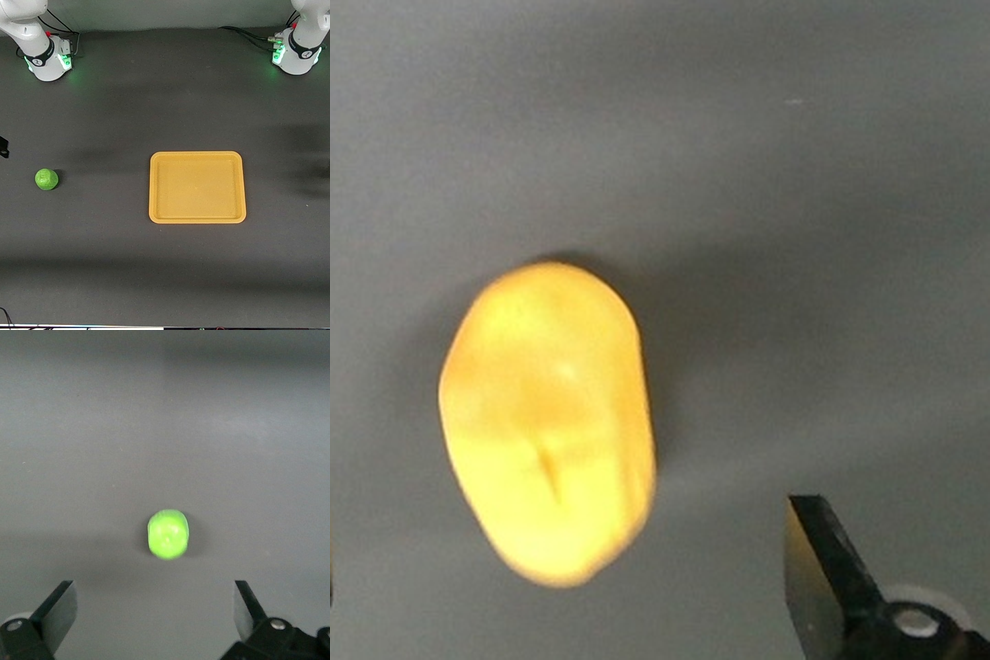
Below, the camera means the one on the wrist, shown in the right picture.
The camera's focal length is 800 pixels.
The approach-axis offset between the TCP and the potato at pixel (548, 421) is 45 mm.
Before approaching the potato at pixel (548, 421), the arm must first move 6 mm left and 14 mm up.
